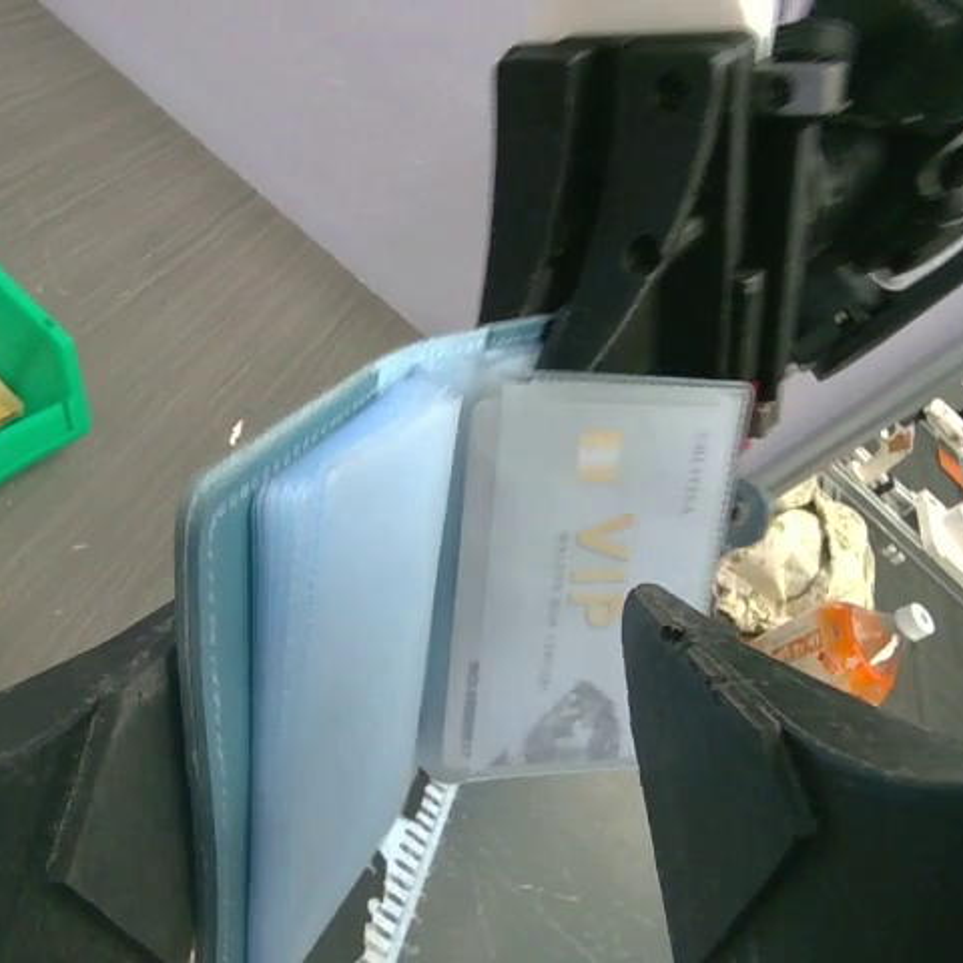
[INFO] L/R of the grey card w.r.t. gripper: right
[INFO] TCP advance needed to reach the grey card (millimetres): 19
